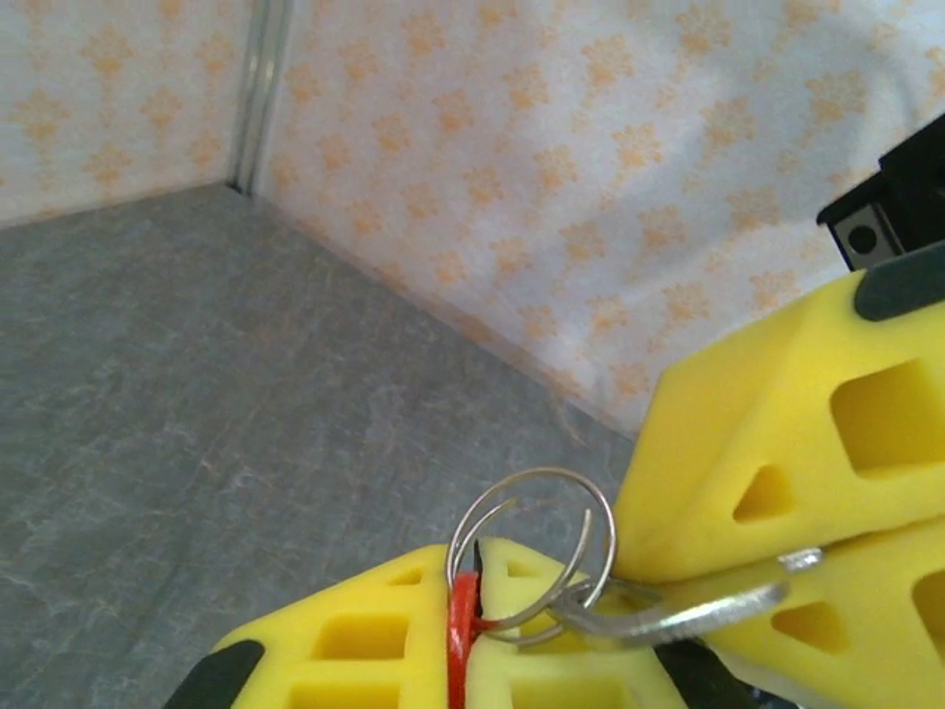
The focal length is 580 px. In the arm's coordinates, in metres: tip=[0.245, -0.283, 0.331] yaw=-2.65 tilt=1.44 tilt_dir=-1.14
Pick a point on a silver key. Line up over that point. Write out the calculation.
Silver key: pixel (700, 613)
Where the gripper would land: below the picture
Offset right in the picture ≈ 0.009 m
Offset up in the picture ≈ -0.026 m (measured in the arm's xy plane; from this camera angle, the point appears above the landing spot)
Picture right, in the arm's axes = (cos(yaw), sin(yaw)) = (cos(-2.65), sin(-2.65)) = (-0.882, -0.472)
Picture up, in the arm's axes = (-sin(yaw), cos(yaw)) = (0.472, -0.882)
Move = offset right × picture right + offset up × picture up = 0.009 × (-0.882, -0.472) + (-0.026) × (0.472, -0.882) = (-0.020, 0.019) m
Goal = tip + move = (0.245, -0.283) + (-0.020, 0.019) = (0.225, -0.264) m
Distance to move = √((-0.020)² + 0.019²) = 0.028 m
Lined up to begin with (within 0.02 m)? 0.028 ≥ 0.02, so no
